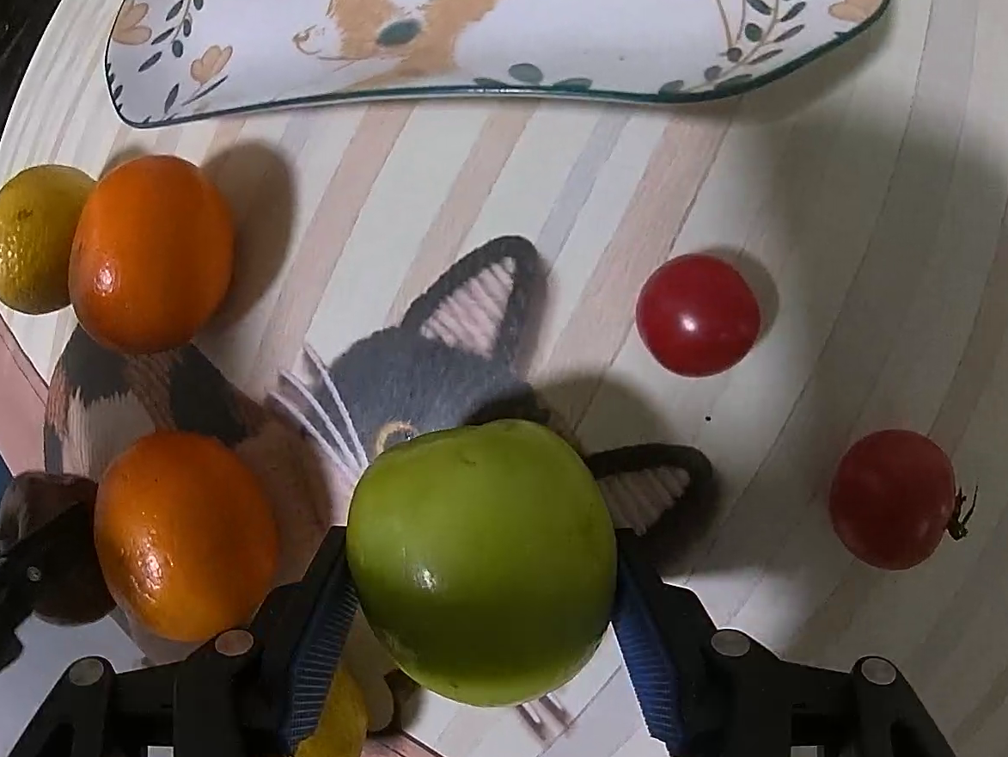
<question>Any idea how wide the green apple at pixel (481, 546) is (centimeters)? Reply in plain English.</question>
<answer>Probably around 4.9 cm.</answer>
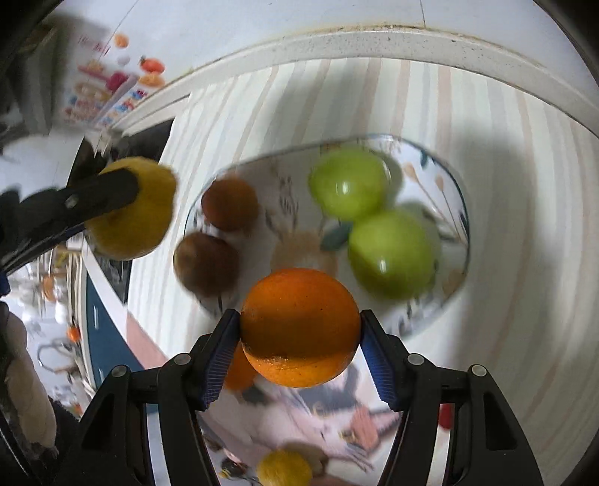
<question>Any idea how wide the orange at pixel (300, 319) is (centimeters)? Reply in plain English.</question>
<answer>Probably around 5.5 cm.</answer>
